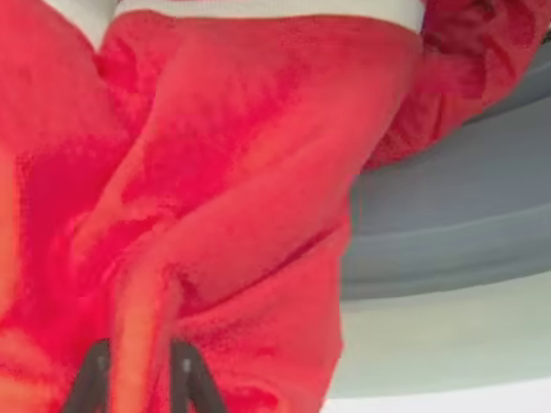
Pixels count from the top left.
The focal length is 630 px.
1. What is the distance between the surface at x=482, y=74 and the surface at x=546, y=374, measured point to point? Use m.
around 0.095m
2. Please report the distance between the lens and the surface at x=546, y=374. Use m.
around 0.205m
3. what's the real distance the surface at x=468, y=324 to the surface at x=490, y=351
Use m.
around 0.016m
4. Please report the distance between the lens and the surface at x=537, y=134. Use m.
around 0.172m
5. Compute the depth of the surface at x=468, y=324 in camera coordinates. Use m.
around 0.187m
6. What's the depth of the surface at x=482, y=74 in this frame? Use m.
around 0.171m
